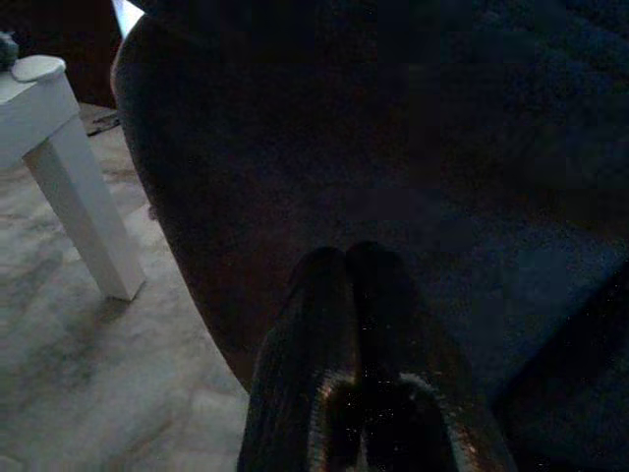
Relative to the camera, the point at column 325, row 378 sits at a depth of 55 mm.
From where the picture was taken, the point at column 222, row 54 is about 103 mm away.
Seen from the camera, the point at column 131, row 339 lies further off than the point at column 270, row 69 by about 499 mm.
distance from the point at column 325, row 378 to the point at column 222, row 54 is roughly 86 mm
